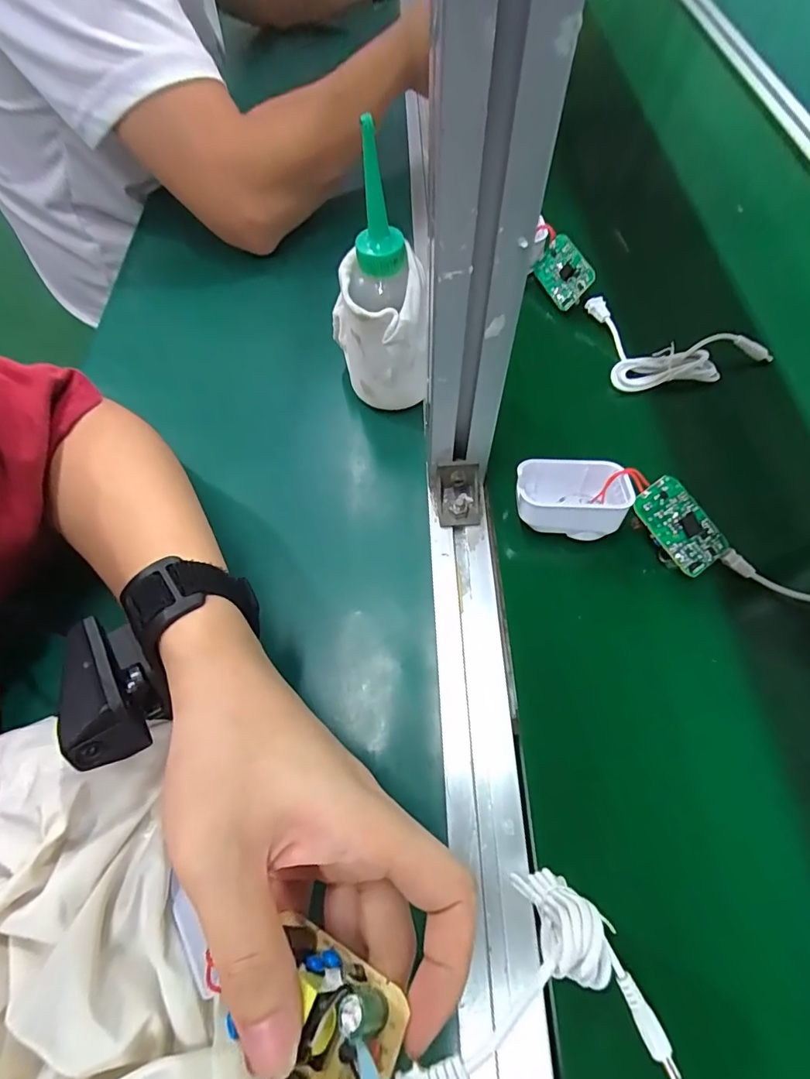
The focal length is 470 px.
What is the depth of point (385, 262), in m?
0.290
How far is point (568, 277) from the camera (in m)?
0.421
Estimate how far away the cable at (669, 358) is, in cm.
40.5
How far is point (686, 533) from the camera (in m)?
0.302
